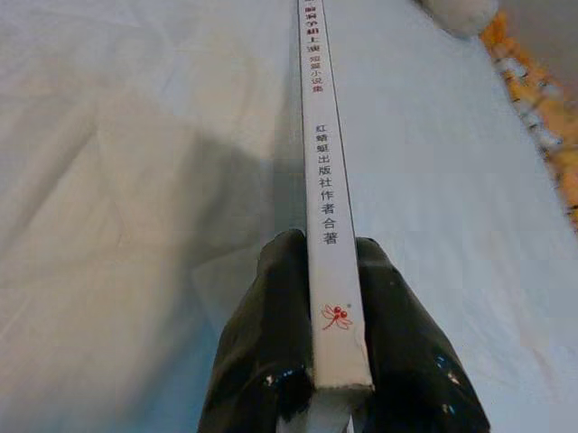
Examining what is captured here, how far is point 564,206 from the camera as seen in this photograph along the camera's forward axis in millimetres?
579

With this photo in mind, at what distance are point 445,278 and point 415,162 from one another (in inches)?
5.88

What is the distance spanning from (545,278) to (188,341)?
416mm

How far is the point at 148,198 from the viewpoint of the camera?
241 millimetres

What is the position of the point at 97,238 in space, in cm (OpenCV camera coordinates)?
(-11.1, 1.2, 21.2)

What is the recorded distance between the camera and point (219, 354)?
65 millimetres

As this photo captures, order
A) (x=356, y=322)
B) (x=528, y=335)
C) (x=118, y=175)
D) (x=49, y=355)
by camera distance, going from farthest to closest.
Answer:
(x=528, y=335)
(x=118, y=175)
(x=49, y=355)
(x=356, y=322)

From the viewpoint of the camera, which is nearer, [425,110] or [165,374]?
[165,374]

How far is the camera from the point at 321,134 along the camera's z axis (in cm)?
9.2

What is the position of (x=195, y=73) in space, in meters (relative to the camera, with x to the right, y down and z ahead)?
(-0.085, -0.128, 0.328)

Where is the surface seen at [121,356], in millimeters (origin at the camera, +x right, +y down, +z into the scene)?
(-86, 71, 187)

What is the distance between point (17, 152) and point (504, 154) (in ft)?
2.016

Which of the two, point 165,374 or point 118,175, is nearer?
point 165,374

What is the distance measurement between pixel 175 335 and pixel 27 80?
197mm

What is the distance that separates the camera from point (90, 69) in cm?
27.6

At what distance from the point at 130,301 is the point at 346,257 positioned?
16.9 cm

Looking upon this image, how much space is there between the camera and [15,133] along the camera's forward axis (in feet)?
0.732

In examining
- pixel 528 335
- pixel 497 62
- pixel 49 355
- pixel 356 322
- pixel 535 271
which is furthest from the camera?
pixel 497 62

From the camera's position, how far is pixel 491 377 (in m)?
0.301

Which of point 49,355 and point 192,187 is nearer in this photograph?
point 49,355

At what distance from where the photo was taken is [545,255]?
0.461 meters

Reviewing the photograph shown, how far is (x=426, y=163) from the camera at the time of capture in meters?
0.443

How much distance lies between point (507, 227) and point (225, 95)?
36.6 cm
